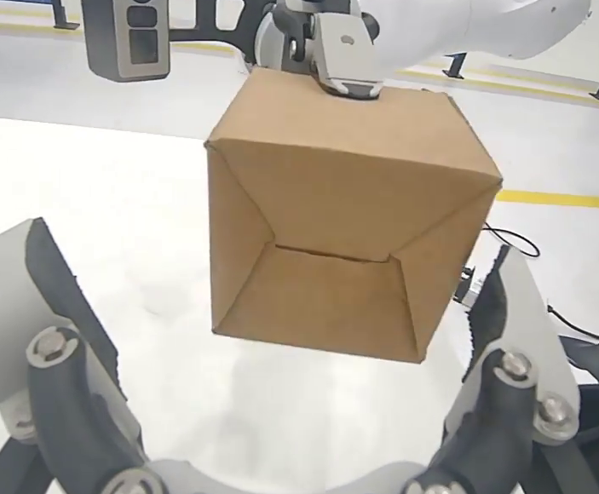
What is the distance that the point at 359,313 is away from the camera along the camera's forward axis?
0.483 ft

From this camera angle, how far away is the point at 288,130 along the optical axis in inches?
4.47

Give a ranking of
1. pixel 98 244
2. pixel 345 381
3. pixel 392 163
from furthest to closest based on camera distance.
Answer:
pixel 98 244, pixel 345 381, pixel 392 163

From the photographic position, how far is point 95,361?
8.2 cm

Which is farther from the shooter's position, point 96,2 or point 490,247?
point 490,247

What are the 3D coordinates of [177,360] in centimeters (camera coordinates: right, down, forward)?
(-10.5, 9.8, 35.0)

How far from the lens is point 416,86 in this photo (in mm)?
2844

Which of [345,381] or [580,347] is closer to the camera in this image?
[345,381]

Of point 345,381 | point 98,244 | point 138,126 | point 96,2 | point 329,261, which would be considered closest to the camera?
point 329,261

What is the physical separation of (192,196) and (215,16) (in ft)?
0.972

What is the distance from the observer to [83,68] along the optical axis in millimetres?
2135

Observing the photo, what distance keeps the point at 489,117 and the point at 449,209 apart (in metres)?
2.883

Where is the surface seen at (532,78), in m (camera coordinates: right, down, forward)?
(1.966, -1.412, 3.357)

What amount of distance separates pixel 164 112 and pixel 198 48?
97.3 centimetres

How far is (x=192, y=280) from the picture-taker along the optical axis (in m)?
0.418

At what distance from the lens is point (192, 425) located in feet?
1.026

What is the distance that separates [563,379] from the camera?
85mm

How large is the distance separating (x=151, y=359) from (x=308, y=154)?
11.60 inches

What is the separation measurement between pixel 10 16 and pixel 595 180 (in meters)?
3.704

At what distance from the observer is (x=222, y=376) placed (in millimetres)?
348

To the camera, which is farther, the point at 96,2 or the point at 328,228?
the point at 96,2

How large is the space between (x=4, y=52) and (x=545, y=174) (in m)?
3.032

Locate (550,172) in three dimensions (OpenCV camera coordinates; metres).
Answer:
(1.337, -0.397, 2.160)
